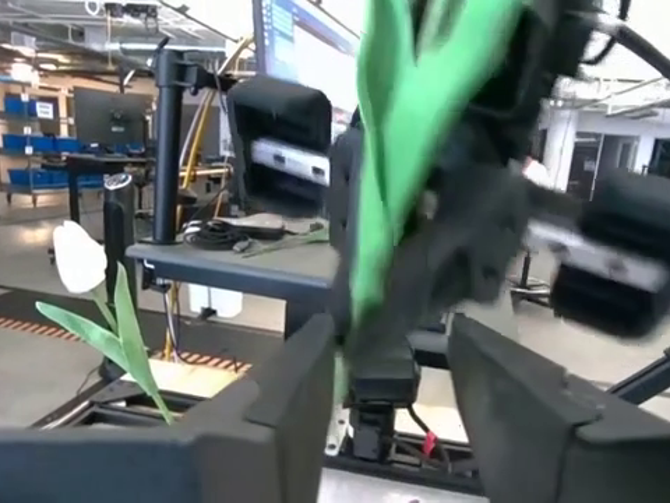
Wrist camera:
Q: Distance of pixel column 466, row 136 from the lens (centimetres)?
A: 15.8 centimetres
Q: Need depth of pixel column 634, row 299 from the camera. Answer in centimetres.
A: 16.3 centimetres
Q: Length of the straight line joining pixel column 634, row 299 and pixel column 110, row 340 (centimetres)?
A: 31.7 centimetres
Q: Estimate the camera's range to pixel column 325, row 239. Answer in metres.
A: 1.075 metres
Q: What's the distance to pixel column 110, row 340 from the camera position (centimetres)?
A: 32.4 centimetres
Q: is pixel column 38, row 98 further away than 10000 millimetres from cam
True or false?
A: false
